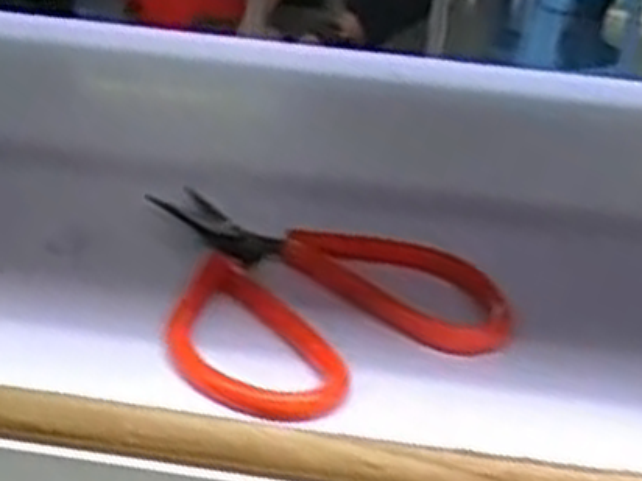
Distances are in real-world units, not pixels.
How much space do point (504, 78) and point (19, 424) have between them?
0.33m

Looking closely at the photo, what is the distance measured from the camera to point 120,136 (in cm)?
61.9

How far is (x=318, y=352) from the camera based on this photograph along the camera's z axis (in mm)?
334

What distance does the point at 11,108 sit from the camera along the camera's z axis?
2.004ft

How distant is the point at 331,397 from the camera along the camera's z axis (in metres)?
0.32

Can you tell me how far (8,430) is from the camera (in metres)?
0.32

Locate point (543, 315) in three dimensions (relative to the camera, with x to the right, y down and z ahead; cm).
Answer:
(8.8, 3.0, 49.2)

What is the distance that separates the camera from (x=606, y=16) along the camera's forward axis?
2.87 m

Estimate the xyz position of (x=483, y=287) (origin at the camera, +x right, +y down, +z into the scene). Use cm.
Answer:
(4.8, 1.4, 36.6)

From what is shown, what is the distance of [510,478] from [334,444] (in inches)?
1.77

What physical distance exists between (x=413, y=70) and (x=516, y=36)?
2.41 meters

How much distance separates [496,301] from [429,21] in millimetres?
2384

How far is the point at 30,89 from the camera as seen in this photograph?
0.61m

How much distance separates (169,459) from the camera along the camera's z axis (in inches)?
12.49

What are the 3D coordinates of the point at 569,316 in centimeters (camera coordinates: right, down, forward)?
(9.8, 3.0, 49.1)

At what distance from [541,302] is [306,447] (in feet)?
0.67

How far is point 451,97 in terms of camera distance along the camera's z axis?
1.900 ft
